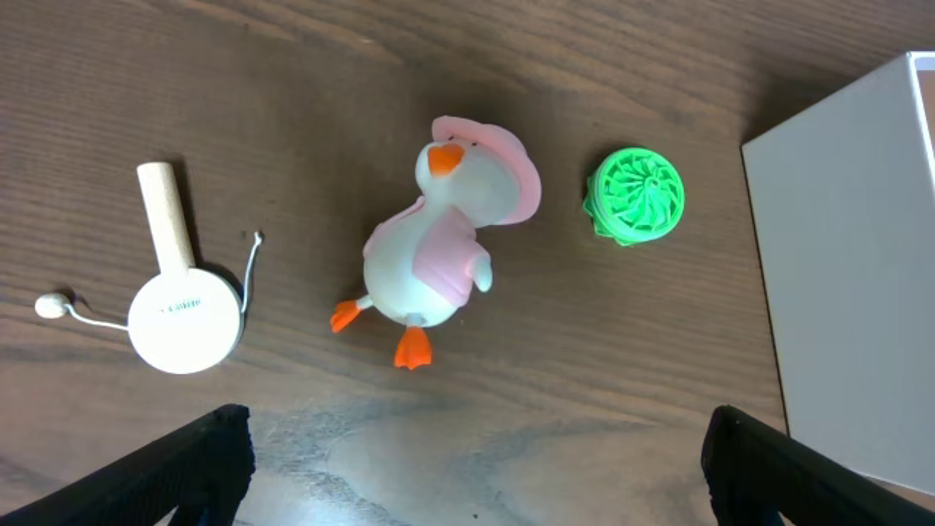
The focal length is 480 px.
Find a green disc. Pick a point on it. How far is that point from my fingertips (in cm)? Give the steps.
Where the fingertips would meet: at (466, 432), depth ≈ 9.5 cm
Green disc: at (634, 202), depth ≈ 25.4 cm
Ahead = object depth − fingertip depth = 25.4 − 9.5 = 15.9 cm
Right of the fingertips ≈ 8.8 cm
Down from the fingertips ≈ -6.7 cm
Total distance = √(ahead² + right² + down²) = √(15.9² + 8.8² + (-6.7)²) = 19.4 cm
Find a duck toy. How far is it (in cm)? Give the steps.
Position in the image: (427, 262)
Edges: (397, 322), (504, 130)
Size in pixels = √((504 − 397)² + (322 − 130)²) = 220 px
Actual size ≈ 10.2 cm
Distance = focal length × actual size ÷ size in pixels = 480 × 10.2 ÷ 220 = 22.3 cm
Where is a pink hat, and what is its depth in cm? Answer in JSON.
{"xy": [449, 126], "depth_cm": 22.9}
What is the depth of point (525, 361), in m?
0.257
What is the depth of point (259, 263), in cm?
24.4
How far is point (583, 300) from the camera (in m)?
0.267
